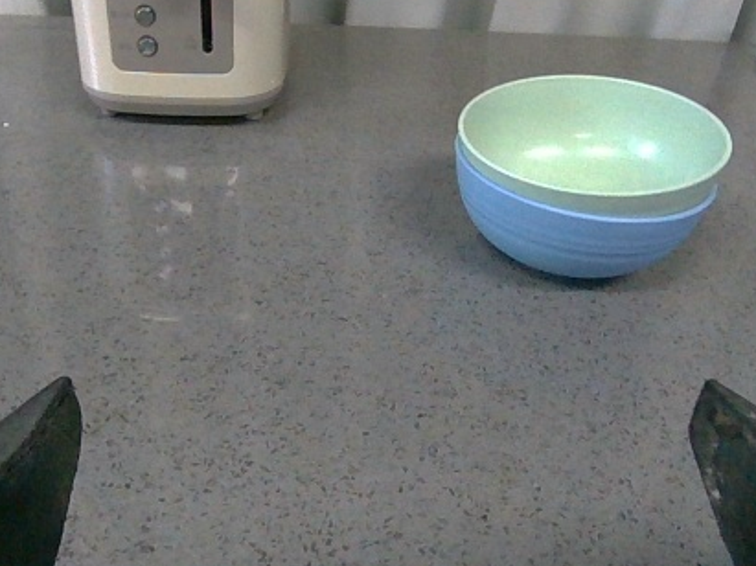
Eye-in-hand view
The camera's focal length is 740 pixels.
Along the viewing direction, how far away is the stacked green bowl? Report lengths in millimeters. Return JSON. -> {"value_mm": 443}
How wide is the stacked green bowl from the gripper's point of view? Report lengths in millimeters. Return JSON. -> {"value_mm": 121}
